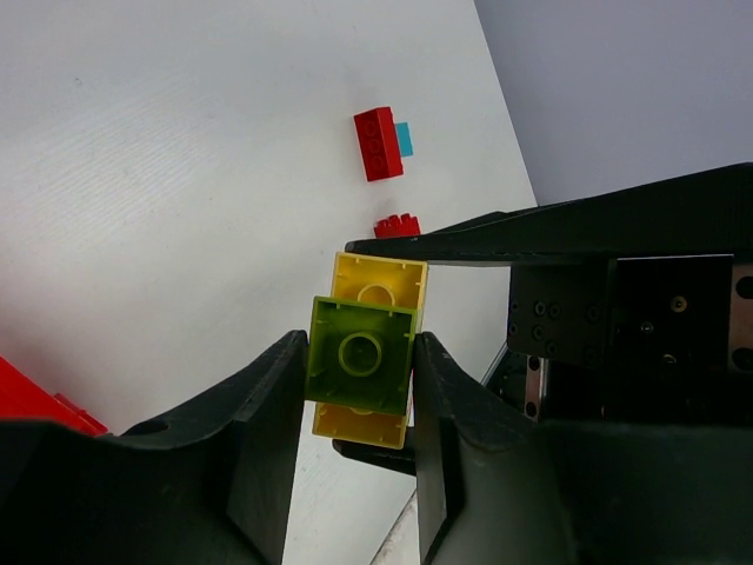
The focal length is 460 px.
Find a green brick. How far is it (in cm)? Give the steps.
Position in the image: (361, 341)
Endpoints: (354, 407), (365, 304)
Apparent span = sqrt((365 - 354)^2 + (407 - 304)^2) = 104 px
Physical span ≈ 3.1 cm
Distance = focal length * physical span / apparent span = 460 * 3.1 / 104 = 13.7 cm
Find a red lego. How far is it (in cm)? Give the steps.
Position in the image: (374, 126)
Endpoints: (371, 110), (386, 178)
Apparent span = sqrt((386 - 371)^2 + (178 - 110)^2) = 70 px
Physical span ≈ 6.2 cm
Distance = focal length * physical span / apparent span = 460 * 6.2 / 70 = 40.7 cm
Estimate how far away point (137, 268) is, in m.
0.299
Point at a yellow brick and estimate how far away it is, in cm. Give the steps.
Position in the image: (341, 423)
Endpoints: (314, 419), (405, 433)
Apparent span = sqrt((405 - 314)^2 + (433 - 419)^2) = 92 px
Physical span ≈ 3.1 cm
Distance = focal length * physical span / apparent span = 460 * 3.1 / 92 = 15.5 cm
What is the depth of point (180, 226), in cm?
31.9
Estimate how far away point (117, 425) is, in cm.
29.4
